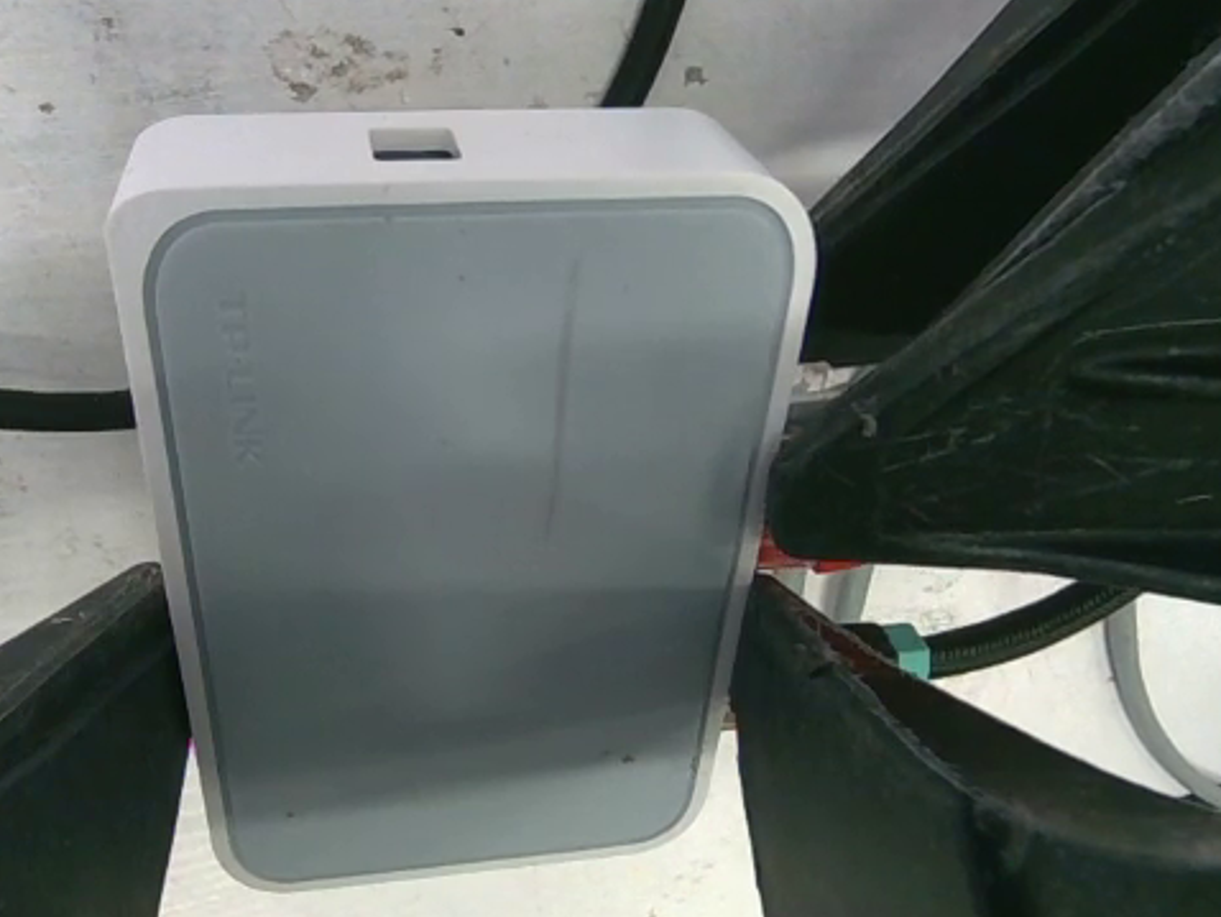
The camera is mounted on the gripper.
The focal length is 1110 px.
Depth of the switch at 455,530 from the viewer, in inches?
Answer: Approximately 4.9 in.
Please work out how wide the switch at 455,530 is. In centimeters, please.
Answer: roughly 6.8 cm
